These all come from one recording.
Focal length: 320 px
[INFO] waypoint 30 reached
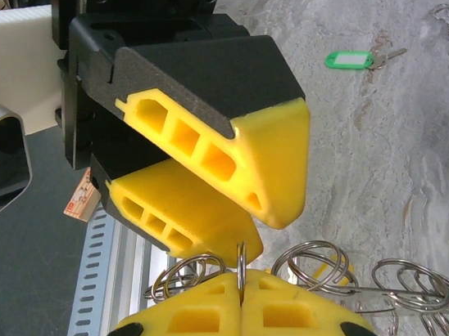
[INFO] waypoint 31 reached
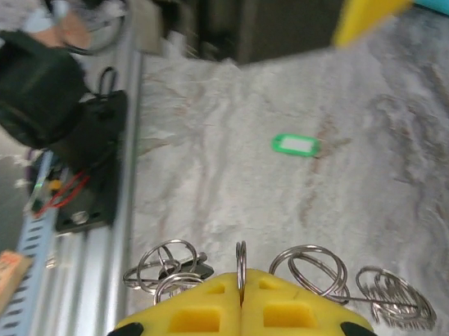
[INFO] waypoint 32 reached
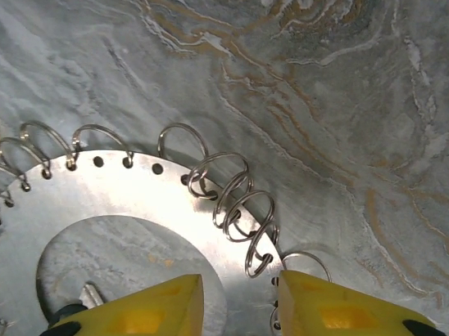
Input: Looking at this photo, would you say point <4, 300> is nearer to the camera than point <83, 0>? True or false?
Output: False
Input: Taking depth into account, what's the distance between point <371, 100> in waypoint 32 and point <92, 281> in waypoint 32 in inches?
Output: 5.5
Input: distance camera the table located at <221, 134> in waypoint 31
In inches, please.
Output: 14.1
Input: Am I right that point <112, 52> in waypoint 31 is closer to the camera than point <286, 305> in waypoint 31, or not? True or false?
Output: False
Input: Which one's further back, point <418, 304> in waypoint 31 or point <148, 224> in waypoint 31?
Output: point <148, 224> in waypoint 31
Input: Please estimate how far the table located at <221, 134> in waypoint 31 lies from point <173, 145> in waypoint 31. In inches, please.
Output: 2.3
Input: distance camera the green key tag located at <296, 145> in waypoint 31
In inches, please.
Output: 12.5
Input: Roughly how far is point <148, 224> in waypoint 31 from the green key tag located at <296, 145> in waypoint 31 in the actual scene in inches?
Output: 6.6
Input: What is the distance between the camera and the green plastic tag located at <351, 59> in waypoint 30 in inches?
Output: 12.6
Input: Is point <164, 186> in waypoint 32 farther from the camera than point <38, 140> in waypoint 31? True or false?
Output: False
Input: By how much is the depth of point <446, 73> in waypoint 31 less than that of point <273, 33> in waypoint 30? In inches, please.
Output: 3.2
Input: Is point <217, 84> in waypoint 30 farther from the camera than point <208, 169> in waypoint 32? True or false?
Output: False
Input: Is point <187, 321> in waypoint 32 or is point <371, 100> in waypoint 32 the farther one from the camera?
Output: point <371, 100> in waypoint 32
